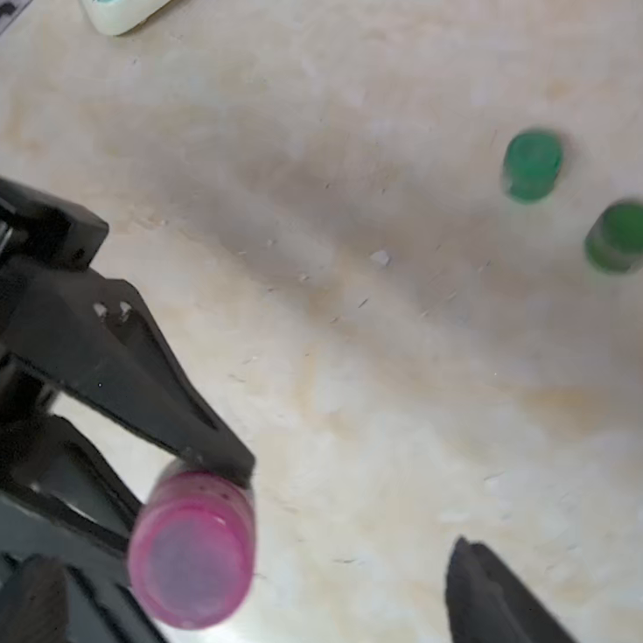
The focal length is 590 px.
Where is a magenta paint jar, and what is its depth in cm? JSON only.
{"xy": [195, 526], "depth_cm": 15.0}
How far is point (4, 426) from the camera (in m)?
0.187
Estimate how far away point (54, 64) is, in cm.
55.6
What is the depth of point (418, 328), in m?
0.383
